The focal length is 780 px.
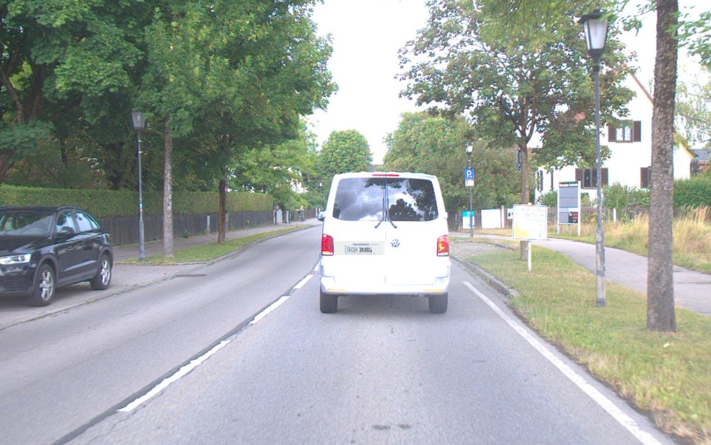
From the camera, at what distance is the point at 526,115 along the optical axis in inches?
776

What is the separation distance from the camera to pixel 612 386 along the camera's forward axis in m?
6.69

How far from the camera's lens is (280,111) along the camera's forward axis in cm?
2670

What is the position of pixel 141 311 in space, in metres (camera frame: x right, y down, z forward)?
(-3.29, 1.31, 12.20)

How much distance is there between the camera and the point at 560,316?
10152mm

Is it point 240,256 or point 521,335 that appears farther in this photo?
point 240,256

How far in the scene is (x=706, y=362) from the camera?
23.7 feet

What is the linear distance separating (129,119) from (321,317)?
55.3 ft

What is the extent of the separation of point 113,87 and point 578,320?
14842 mm

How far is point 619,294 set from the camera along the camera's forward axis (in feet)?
42.4

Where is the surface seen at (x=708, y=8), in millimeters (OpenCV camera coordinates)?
(2804, -1618, 6019)

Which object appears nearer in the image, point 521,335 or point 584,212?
point 521,335

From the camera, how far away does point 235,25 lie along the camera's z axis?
829 inches

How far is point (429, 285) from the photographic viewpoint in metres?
10.3

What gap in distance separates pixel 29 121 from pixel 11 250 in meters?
12.9

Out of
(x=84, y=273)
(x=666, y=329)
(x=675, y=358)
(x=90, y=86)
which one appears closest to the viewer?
(x=675, y=358)

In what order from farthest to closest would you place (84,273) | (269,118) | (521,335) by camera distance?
(269,118)
(84,273)
(521,335)

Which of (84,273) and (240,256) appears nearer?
(84,273)

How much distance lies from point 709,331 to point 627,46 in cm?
1133

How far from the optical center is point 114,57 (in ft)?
68.3

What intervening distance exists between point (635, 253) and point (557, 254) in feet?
9.71

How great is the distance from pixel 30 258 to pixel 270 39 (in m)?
12.4

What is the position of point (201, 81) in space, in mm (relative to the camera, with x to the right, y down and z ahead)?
(-3959, -3462, 20162)
